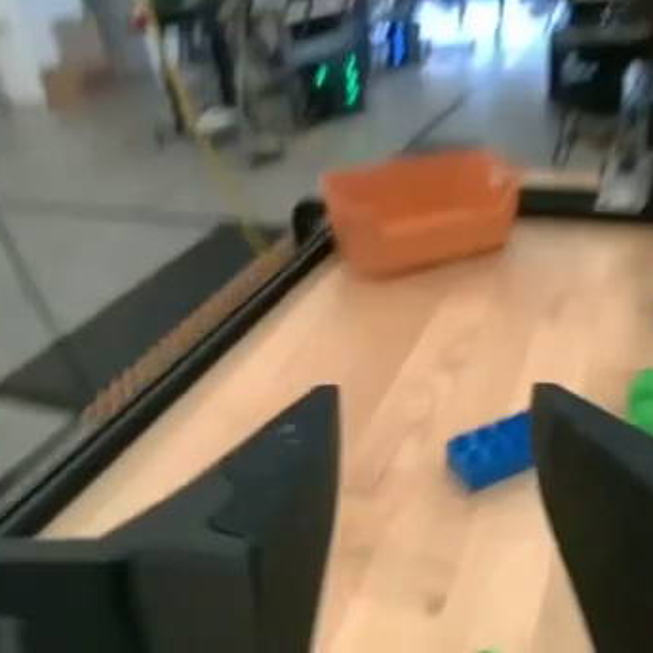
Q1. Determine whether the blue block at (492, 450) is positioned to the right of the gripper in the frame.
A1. Yes

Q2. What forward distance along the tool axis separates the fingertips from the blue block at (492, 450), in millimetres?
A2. Roughly 232 millimetres ahead of the tips.

